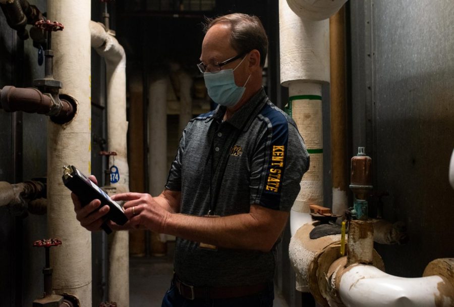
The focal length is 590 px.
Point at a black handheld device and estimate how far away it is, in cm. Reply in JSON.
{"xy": [92, 194], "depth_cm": 179.9}
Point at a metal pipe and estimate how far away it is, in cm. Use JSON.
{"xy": [338, 112], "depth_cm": 307.2}
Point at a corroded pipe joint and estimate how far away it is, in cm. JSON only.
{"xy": [360, 242], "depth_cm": 205.9}
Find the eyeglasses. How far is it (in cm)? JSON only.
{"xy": [216, 64], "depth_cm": 200.8}
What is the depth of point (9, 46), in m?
2.77
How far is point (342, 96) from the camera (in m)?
3.08
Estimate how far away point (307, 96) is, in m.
2.86
